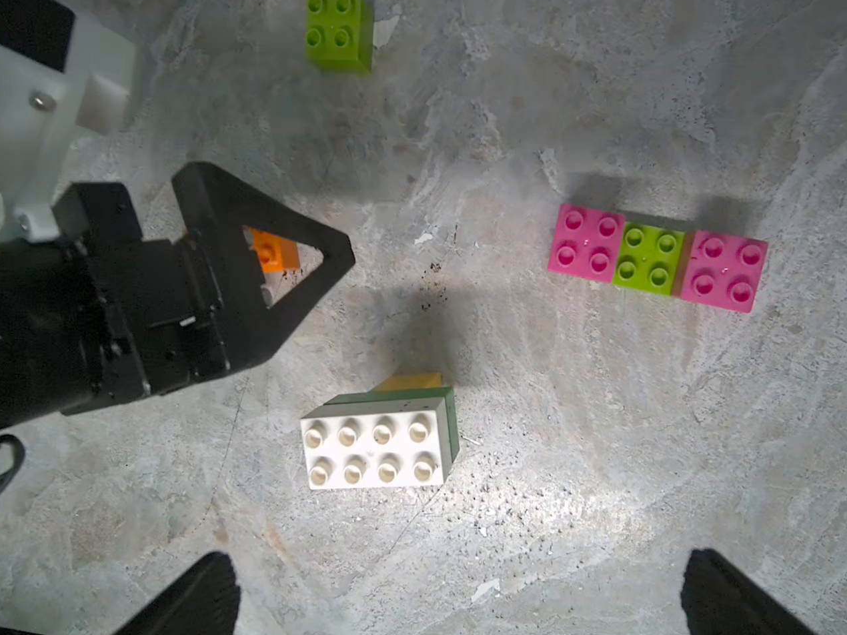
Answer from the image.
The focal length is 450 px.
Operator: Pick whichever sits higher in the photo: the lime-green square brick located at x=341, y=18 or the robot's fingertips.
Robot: the lime-green square brick located at x=341, y=18
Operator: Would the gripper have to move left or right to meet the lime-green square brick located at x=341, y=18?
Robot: left
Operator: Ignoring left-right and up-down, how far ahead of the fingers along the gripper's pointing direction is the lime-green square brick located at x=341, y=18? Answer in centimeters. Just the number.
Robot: 22.1
